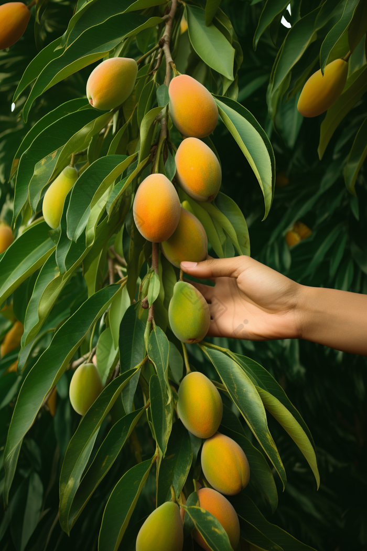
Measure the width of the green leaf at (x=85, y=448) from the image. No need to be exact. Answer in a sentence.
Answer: To grasp the green leaf at (x=85, y=448), the gripper must open about 6 cm.
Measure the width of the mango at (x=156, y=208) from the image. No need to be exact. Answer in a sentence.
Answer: To grasp the mango at (x=156, y=208), the gripper must open about 6 cm.
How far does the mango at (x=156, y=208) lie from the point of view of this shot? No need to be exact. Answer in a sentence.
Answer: The mango at (x=156, y=208) sits 68 cm from the camera.
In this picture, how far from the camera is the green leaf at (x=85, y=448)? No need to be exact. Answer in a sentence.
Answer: From where the picture was taken, the green leaf at (x=85, y=448) is about 71 cm away.
